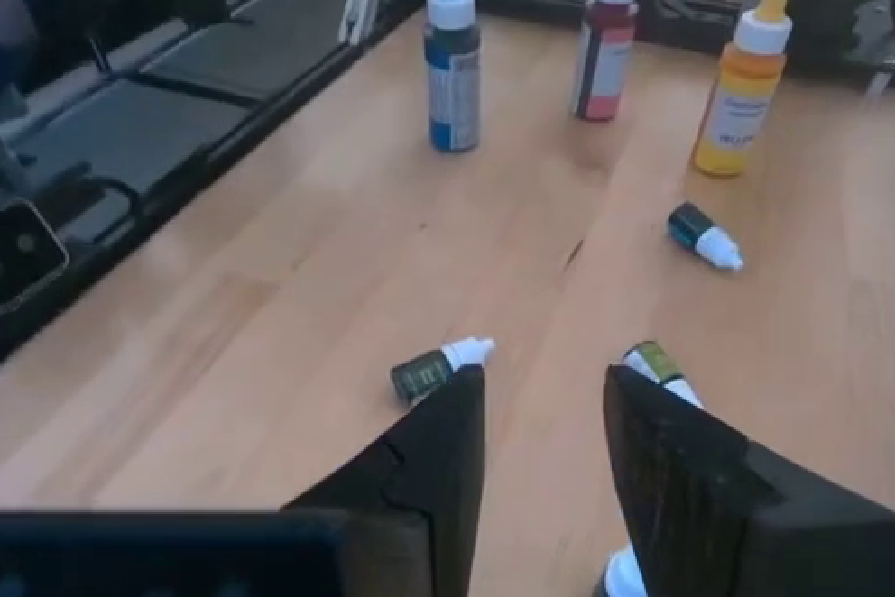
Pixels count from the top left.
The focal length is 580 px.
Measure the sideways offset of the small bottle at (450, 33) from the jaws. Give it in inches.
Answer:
left 1.4 inches
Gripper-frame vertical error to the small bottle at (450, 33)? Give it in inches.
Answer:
up 3.3 inches
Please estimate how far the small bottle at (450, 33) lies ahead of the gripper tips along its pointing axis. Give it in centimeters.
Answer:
27.1 centimeters
